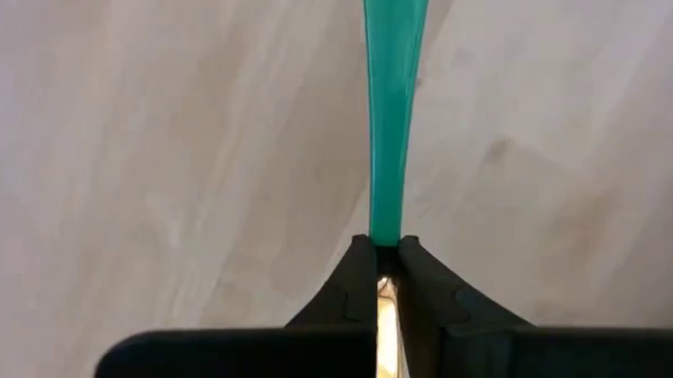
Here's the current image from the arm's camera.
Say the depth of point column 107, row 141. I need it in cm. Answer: 16.5 centimeters.
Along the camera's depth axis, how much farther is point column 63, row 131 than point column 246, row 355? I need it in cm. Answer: 12.9 centimeters.
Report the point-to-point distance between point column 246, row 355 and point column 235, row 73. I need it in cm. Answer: 14.9 centimeters.
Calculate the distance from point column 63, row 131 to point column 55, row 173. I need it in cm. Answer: 2.1 centimeters.
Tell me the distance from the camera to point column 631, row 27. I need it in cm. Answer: 16.3 centimeters.
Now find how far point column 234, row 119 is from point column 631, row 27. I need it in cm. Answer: 19.0 centimeters.
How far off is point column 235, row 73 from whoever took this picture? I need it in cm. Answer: 16.2 centimeters.
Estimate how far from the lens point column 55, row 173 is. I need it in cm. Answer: 16.7 centimeters.
